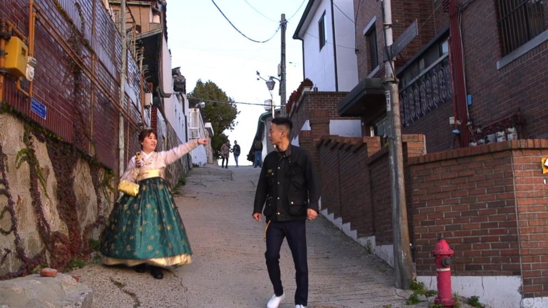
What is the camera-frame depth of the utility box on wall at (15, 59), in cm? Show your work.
Opposite edges: (17, 36), (14, 76)
Physical size parallel to the image plane ≈ 35.3 cm
Apparent size = √((17 − 14)² + (76 − 36)²) = 40 px
Focal length ≈ 600 px
Distance = focal length × physical size ÷ apparent size = 600 × 35.3 ÷ 40 = 529.5 cm
